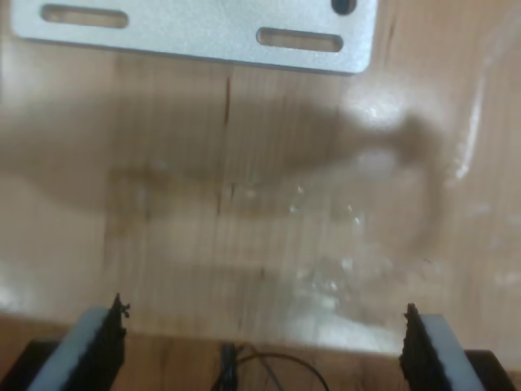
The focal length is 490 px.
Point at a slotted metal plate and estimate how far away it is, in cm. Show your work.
Pixel: (195, 28)
Edges: (19, 37), (373, 37)
Span in pixels = 373 - 19 = 354 px
Physical span ≈ 11.5 cm
Distance from the camera = focal length · physical span / span in pixels = 490 · 11.5 / 354 = 15.9 cm
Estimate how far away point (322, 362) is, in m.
0.19
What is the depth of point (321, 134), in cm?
17.2
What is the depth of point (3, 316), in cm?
18.3
